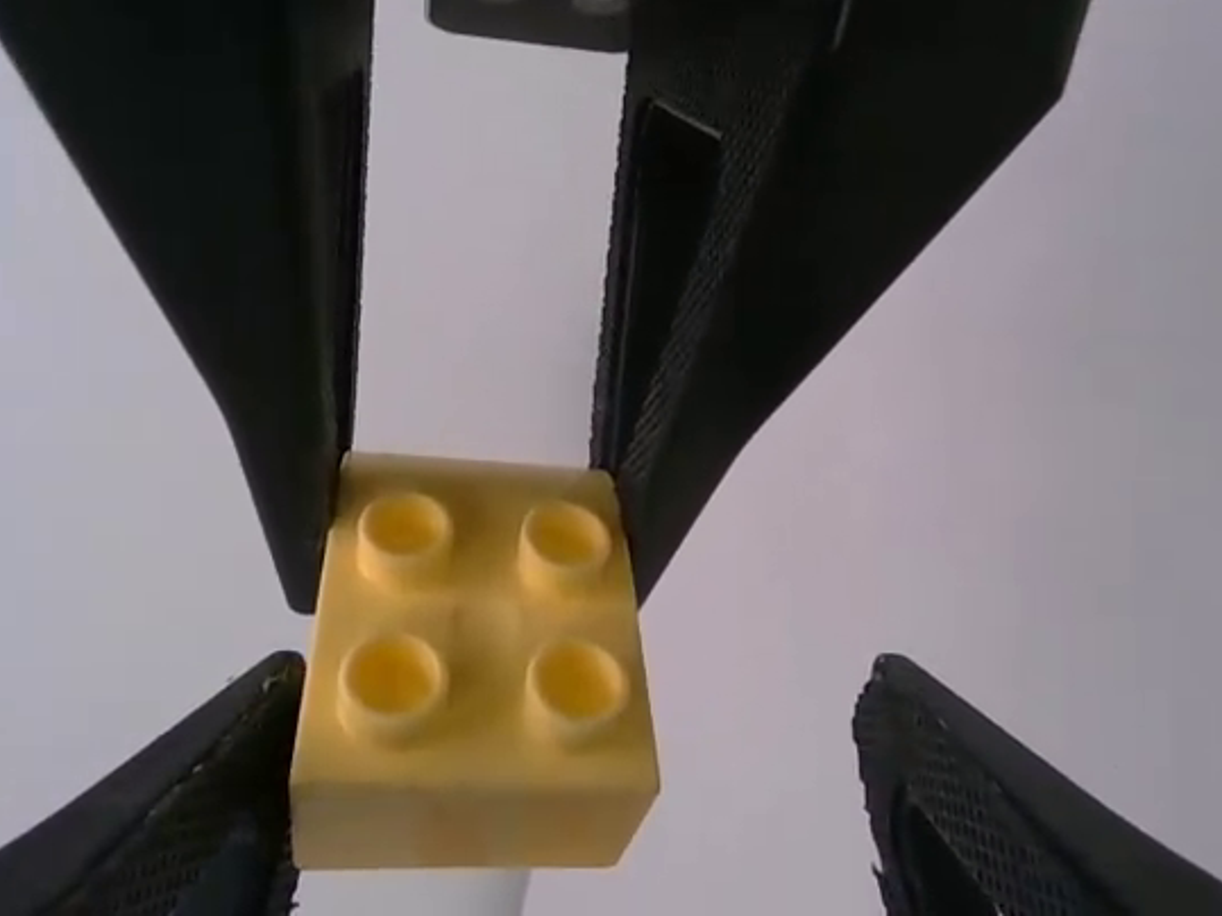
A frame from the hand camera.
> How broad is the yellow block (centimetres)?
about 3.0 cm
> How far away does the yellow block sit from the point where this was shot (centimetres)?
about 8.3 cm
